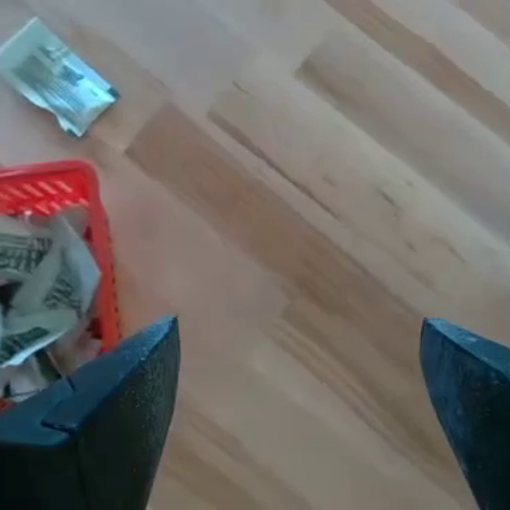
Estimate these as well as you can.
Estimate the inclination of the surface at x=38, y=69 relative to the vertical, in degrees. around 89°
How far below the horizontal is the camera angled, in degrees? around 87°
